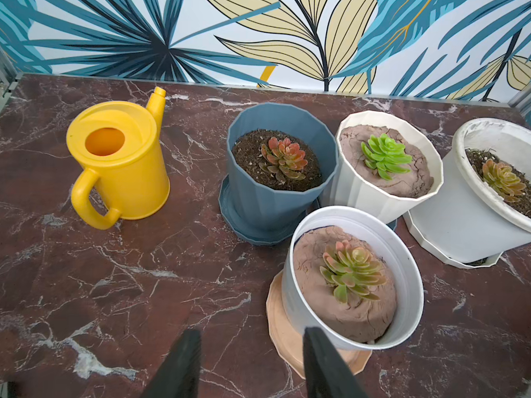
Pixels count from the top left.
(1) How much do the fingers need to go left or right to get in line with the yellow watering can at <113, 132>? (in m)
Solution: Left 0.161 m
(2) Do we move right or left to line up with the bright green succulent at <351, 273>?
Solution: Right
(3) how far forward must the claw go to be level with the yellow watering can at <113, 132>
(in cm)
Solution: 24.0 cm
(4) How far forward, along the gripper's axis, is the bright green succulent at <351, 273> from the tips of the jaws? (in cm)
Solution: 13.0 cm
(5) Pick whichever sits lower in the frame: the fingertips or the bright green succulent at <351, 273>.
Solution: The fingertips
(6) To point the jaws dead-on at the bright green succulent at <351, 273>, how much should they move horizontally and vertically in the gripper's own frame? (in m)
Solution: Right 0.097 m; down 0.093 m
